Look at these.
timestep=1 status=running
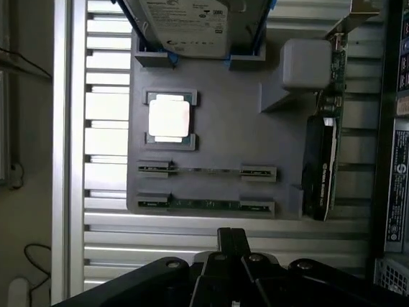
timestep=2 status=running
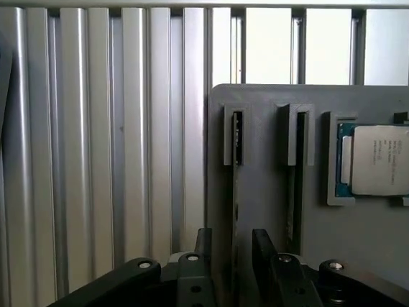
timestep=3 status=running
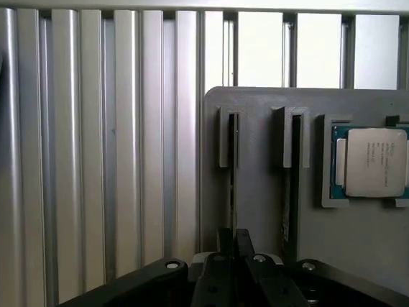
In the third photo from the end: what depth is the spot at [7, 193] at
1.207 m.
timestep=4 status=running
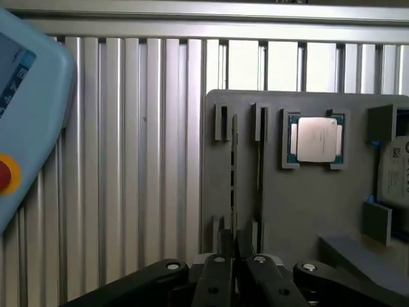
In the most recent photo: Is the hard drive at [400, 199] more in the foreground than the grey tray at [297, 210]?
Yes.
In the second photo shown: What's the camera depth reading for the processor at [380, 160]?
0.167 m.
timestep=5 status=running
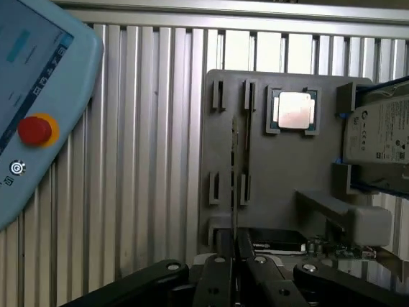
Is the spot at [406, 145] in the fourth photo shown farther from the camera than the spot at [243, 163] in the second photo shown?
Yes.
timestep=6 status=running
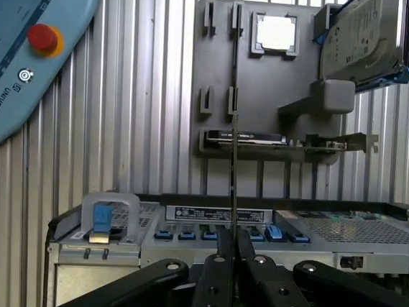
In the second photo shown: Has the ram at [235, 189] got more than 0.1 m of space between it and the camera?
Yes.
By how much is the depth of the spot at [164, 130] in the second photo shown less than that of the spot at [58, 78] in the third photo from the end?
0.054 m.
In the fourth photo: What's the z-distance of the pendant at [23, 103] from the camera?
0.246 m.
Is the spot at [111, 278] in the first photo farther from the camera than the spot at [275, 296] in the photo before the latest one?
Yes.
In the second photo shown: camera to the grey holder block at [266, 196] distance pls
0.184 m.
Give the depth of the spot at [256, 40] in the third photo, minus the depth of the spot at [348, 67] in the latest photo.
-0.129 m.
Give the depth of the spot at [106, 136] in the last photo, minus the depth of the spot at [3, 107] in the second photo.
0.210 m.
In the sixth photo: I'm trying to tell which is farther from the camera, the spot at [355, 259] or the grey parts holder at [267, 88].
The grey parts holder at [267, 88].
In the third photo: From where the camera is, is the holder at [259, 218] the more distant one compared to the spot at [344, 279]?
Yes.
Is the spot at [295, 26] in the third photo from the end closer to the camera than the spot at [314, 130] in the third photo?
No.
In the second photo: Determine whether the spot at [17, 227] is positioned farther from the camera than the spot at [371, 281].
Yes.
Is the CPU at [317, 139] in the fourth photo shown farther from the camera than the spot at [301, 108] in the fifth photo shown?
No.
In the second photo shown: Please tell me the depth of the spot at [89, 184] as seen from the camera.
0.195 m.
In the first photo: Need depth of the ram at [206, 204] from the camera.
0.302 m.
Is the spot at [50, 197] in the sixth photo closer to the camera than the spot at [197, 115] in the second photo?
No.
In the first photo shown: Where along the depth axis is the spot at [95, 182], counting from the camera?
0.325 m.
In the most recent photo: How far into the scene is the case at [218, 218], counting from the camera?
0.377 m.
